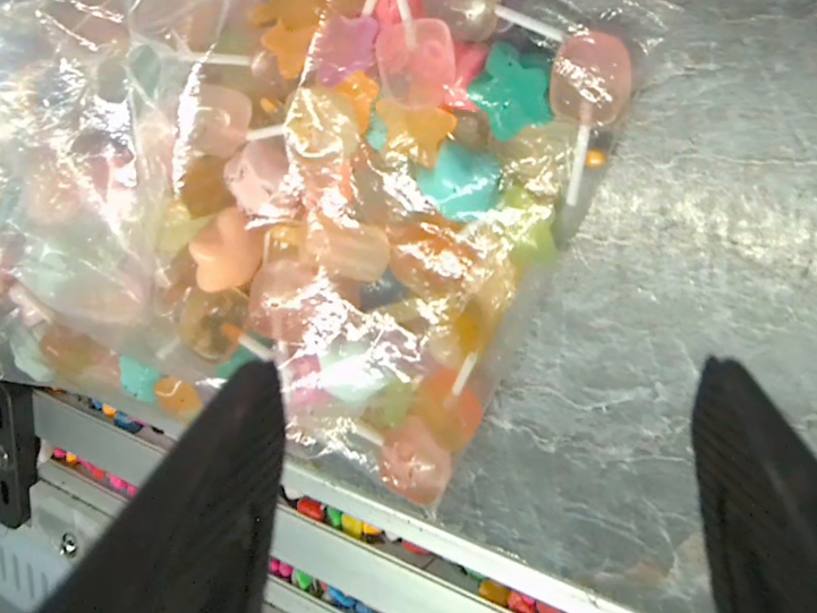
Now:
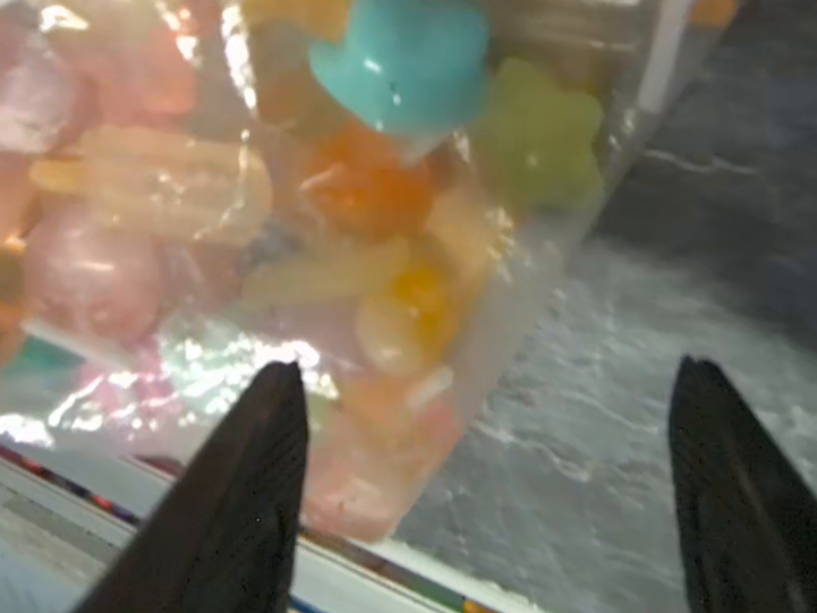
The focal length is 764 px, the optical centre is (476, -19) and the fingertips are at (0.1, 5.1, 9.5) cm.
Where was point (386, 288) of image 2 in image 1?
[444, 310]
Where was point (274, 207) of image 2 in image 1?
[390, 259]
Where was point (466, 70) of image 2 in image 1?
[489, 188]
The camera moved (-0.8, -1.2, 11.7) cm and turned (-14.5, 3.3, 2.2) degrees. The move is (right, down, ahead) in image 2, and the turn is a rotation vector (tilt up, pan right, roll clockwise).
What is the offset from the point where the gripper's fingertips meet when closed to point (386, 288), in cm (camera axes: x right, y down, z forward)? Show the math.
In image 1: (444, 310)
Lens distortion: small, but non-square pixels can throw off triangulation
Depth ≈ 11.1 cm
Right of the camera ≈ -1.3 cm
Down from the camera ≈ 4.2 cm
Offset = (right, down, depth) − fingertips = (-1.3, 4.2, 11.1) − (0.1, 5.1, 9.5) = (-1.4, -0.9, 1.6) cm
Would the fingertips close on that exact spot? no
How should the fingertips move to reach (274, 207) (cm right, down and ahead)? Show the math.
In image 1: (390, 259)
Lens distortion: small, but non-square pixels can throw off triangulation
Depth ≈ 11.2 cm
Right of the camera ≈ -3.0 cm
Down from the camera ≈ 3.1 cm
Offset = (right, down, depth) − fingertips = (-3.0, 3.1, 11.2) − (0.1, 5.1, 9.5) = (-3.1, -2.0, 1.7) cm
Would the fingertips close on that exact spot? no
